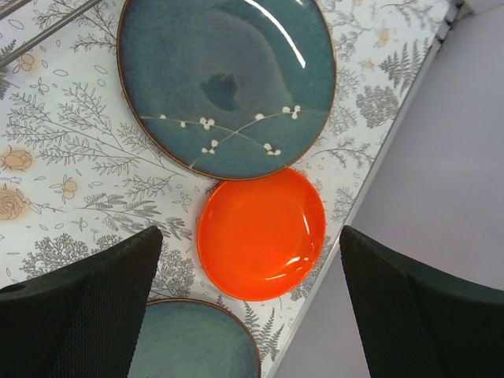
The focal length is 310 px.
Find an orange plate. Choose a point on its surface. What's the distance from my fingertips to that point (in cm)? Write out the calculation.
Where the fingertips would meet: at (249, 232), depth ≈ 14.9 cm
Orange plate: at (261, 231), depth ≈ 34.6 cm
Ahead = object depth - fingertip depth = 34.6 - 14.9 = 19.7 cm
Right of the fingertips ≈ 1.2 cm
Down from the fingertips ≈ 2.5 cm
Distance = √(ahead² + right² + down²) = √(19.7² + 1.2² + 2.5²) = 19.9 cm
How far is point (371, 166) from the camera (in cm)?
40.0
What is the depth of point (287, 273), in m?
0.358
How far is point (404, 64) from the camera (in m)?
0.398
